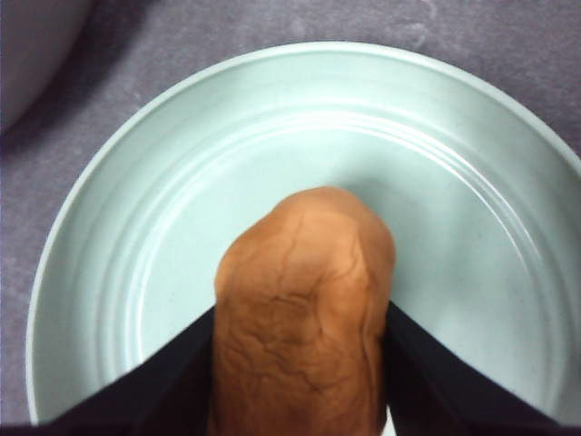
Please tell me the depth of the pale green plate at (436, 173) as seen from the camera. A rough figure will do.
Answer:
It's about 15 cm away.
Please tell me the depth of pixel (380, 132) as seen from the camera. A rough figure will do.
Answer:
It's about 15 cm away.
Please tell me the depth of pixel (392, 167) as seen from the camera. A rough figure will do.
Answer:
It's about 15 cm away.
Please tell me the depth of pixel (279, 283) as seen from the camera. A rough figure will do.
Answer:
It's about 9 cm away.
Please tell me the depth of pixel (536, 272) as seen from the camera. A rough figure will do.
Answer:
It's about 14 cm away.
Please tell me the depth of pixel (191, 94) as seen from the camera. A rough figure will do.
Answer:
It's about 15 cm away.
